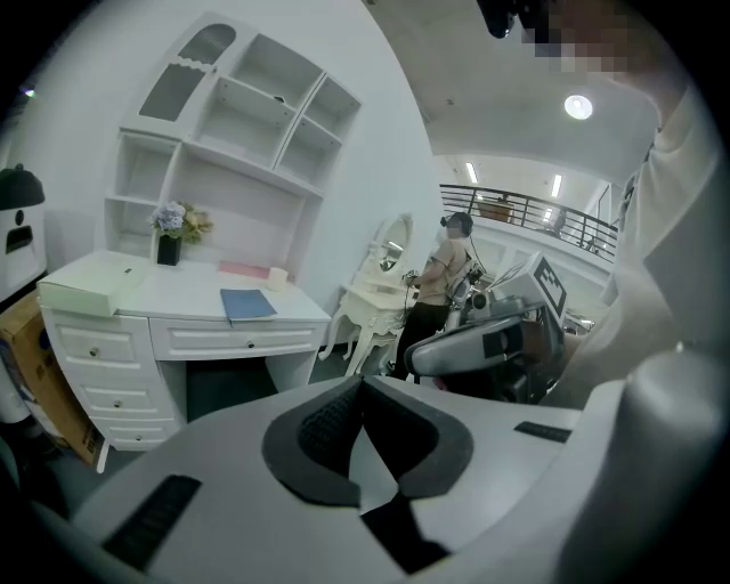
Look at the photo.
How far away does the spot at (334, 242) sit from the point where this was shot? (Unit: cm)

129.6

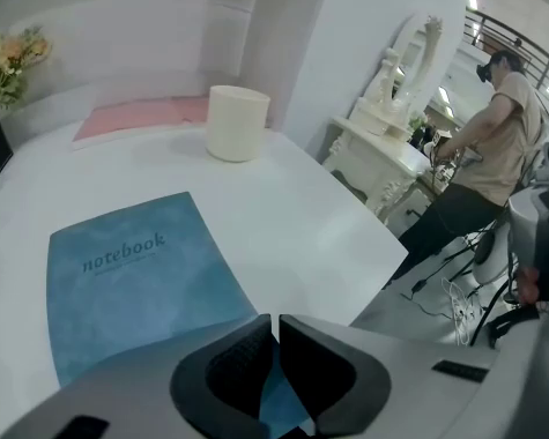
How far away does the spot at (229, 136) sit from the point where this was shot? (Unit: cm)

22.2

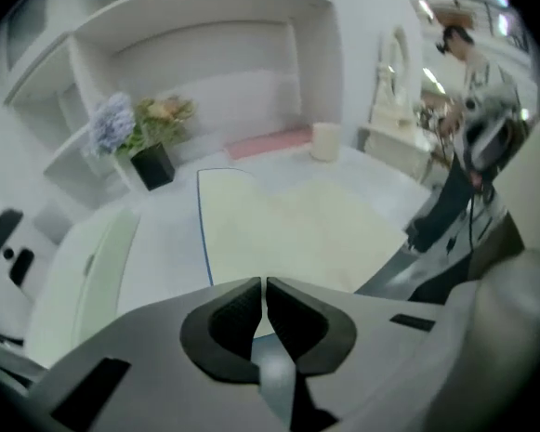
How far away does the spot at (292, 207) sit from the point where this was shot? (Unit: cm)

23.7

